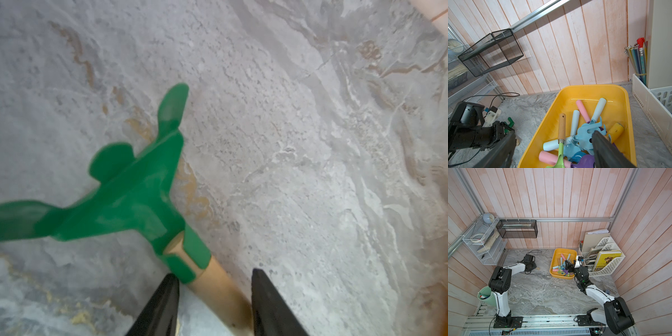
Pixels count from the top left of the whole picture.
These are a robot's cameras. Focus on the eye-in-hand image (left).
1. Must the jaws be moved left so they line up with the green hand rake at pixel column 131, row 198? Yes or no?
Yes
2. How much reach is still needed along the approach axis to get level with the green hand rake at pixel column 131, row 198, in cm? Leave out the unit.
1.3
